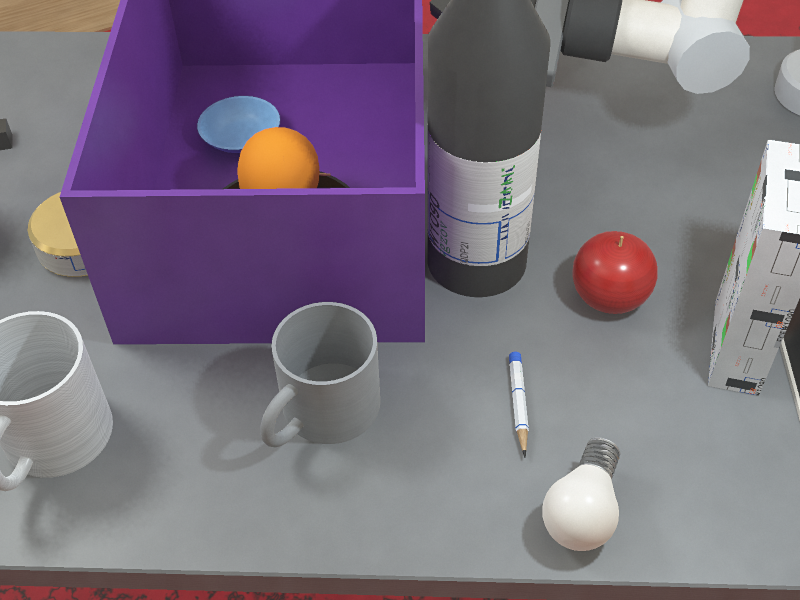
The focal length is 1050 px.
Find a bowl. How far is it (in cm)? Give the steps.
Location: (236, 122)
Endpoints: (207, 141), (265, 101)
Apparent size = √((265 − 207)² + (141 − 101)²) = 70 px
Actual size ≈ 7.2 cm
Depth = focal length × actual size / apparent size = 1050 × 7.2 / 70 = 108.0 cm
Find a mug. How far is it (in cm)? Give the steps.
Location: (324, 356)
Endpoints: (320, 302), (320, 442)
Apparent size = 442 − 302 = 140 px
Actual size ≈ 10.7 cm
Depth = focal length × actual size / apparent size = 1050 × 10.7 / 140 = 80.2 cm
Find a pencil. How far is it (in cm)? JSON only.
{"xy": [519, 399], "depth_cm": 82.2}
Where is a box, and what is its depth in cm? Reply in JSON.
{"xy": [760, 276], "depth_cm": 73.5}
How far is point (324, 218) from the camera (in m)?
0.763
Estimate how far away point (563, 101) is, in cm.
107.2
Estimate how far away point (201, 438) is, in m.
0.815
